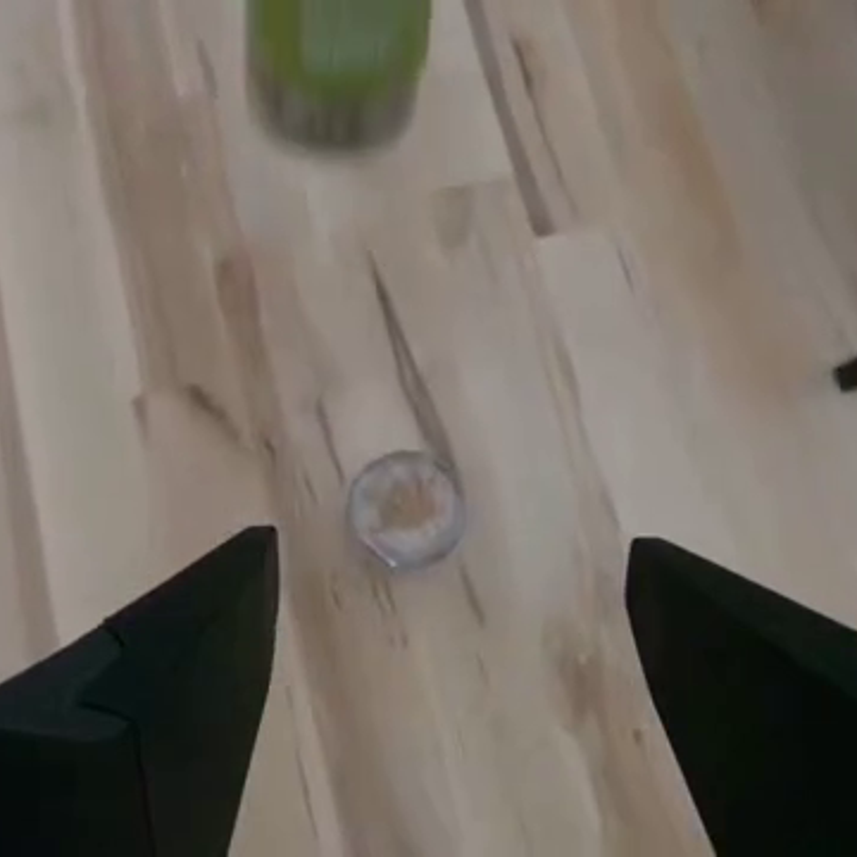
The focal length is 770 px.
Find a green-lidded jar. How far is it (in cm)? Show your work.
Position in the image: (339, 48)
Endpoints: (253, 74), (420, 74)
Span in the image = 420 - 253 = 167 px
True span: about 4.0 cm
Depth = focal length * true span / span in the image = 770 * 4.0 / 167 = 18.4 cm
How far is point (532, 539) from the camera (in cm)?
30.5
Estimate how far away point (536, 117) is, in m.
0.339
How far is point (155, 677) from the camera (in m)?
0.064
